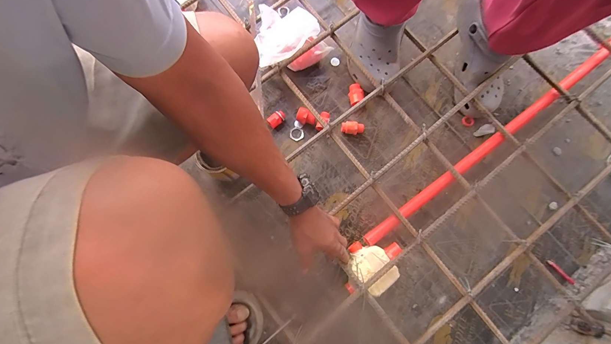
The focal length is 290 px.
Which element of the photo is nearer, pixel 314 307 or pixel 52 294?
pixel 52 294

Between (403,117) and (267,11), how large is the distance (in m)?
0.39

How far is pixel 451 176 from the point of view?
0.62 meters

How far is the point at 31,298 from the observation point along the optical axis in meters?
0.14

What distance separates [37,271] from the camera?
146mm

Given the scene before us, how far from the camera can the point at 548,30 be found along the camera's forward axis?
1.648ft

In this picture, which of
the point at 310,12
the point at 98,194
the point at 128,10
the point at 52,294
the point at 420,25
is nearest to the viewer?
the point at 52,294

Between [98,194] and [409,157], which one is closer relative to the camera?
[98,194]

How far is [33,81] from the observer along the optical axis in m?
0.23

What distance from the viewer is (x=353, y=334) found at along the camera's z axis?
0.58 meters

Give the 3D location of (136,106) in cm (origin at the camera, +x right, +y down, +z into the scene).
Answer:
(-21.1, -8.2, 36.9)

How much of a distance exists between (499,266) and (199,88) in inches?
24.19

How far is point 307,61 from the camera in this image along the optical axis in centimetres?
69.5

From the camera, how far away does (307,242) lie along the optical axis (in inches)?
19.36

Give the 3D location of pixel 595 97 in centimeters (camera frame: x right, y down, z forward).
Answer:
(72.6, -18.7, 71.3)

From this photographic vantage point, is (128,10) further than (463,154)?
No

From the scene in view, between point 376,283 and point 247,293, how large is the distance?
250 millimetres

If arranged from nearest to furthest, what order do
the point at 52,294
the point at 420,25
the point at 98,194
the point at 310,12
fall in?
the point at 52,294 → the point at 98,194 → the point at 310,12 → the point at 420,25

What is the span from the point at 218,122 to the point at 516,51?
582mm

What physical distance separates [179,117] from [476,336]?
0.70 m

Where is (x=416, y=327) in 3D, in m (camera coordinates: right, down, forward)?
(0.234, 0.327, 0.605)

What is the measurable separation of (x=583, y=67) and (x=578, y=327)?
584mm

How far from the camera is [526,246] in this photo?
0.55 meters
